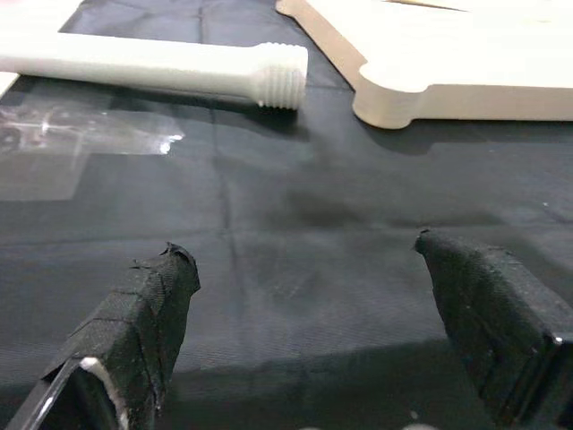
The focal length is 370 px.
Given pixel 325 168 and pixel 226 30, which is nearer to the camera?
pixel 325 168

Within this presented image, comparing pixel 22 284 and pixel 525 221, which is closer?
pixel 22 284

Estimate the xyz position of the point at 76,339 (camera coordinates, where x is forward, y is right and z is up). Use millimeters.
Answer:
(63, -37, -21)

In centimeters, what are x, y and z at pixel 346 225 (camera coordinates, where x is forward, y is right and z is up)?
(20.1, 3.1, -0.5)

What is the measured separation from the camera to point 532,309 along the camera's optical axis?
6.4cm

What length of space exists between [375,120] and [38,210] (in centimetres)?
22.9

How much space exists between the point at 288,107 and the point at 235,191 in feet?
0.324

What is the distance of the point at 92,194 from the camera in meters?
0.191

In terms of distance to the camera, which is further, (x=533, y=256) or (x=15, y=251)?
(x=533, y=256)

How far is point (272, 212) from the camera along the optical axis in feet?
0.662

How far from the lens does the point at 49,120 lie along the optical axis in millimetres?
228

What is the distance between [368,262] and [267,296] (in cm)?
5.6

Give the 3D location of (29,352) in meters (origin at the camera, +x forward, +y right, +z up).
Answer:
(0.132, -0.095, -0.050)

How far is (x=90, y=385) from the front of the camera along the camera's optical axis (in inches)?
2.33

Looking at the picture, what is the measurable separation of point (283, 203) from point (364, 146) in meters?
0.089

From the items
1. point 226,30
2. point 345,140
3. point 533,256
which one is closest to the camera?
point 533,256

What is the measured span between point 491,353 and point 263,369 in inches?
3.79

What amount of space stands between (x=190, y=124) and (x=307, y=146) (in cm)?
8.1

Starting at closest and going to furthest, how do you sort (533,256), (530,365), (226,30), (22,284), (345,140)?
(530,365), (22,284), (533,256), (345,140), (226,30)

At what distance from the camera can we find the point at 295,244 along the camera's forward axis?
0.189 meters

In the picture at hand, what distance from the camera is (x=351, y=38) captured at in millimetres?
351

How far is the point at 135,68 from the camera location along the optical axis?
0.256 meters

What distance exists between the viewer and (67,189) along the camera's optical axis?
19.0 centimetres
